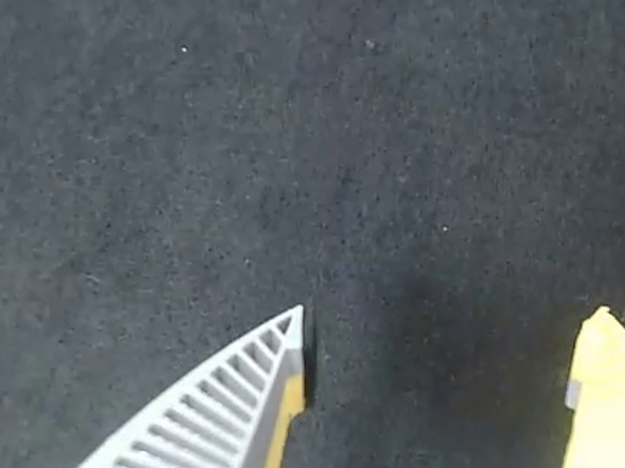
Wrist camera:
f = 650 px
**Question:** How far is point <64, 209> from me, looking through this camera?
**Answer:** 6.3 inches.

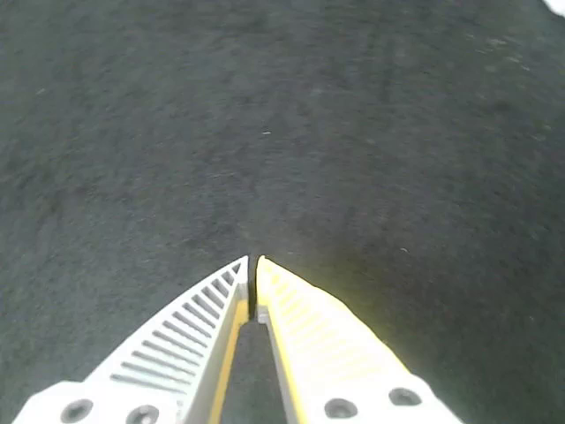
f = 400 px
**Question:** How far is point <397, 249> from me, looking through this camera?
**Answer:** 6.6 inches.

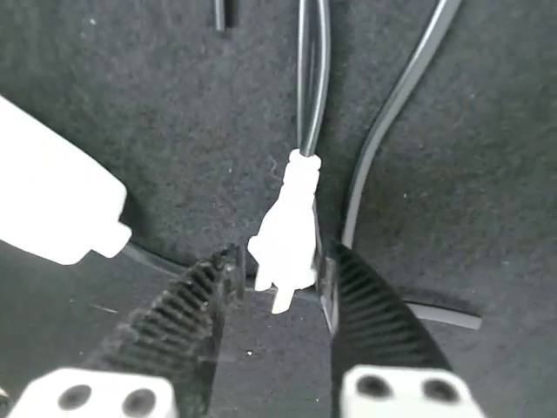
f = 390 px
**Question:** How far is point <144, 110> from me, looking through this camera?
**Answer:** 4.4 inches.

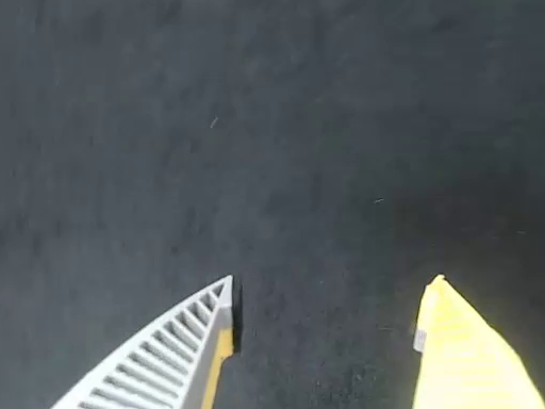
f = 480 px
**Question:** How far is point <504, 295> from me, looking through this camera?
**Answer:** 7.6 inches.

